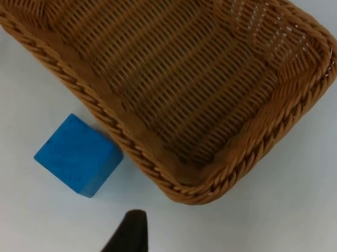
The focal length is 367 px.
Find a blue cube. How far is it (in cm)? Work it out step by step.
Pixel: (78, 155)
Edge pixels: (53, 134), (108, 177)
Apparent size = √((108 - 53)² + (177 - 134)²) = 70 px
Real size ≈ 6.3 cm
Depth = focal length × real size / apparent size = 367 × 6.3 / 70 = 33.0 cm
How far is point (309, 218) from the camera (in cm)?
33.0
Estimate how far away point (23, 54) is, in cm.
38.1
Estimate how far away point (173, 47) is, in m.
0.363
